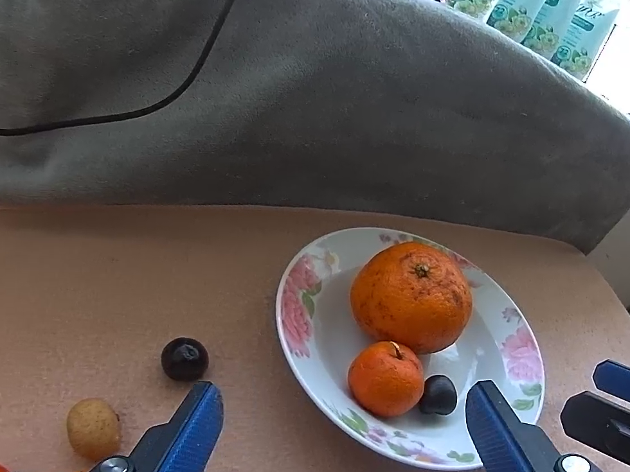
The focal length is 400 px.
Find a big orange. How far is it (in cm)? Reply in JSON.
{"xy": [411, 297], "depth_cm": 21.2}
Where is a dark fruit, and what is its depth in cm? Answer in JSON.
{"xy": [186, 360], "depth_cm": 18.0}
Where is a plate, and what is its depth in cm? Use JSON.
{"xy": [321, 337], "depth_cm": 22.4}
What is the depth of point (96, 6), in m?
0.142
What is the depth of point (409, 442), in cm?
18.4
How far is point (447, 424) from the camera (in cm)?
21.2
